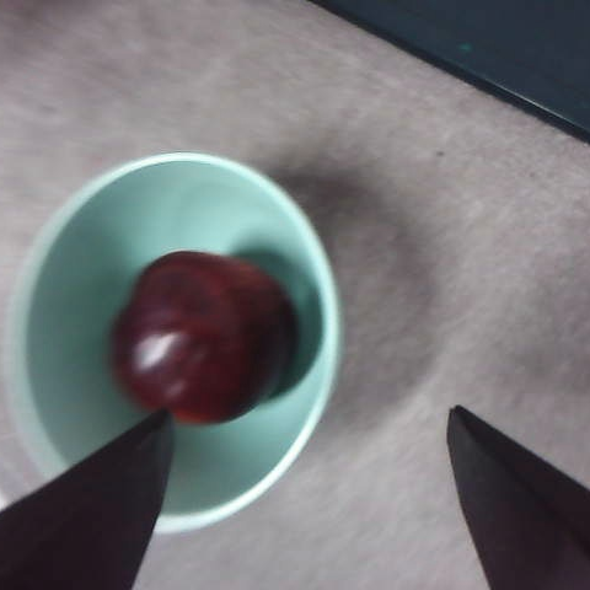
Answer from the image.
forward fingertip travel left to the bowl at [52, 283] (centimeters):
9.3
the plum at [203, 336] side-to-side offset from the gripper axis (centimeters):
3.4 to the left
the plum at [203, 336] axial distance ahead of gripper (centimeters):
5.3
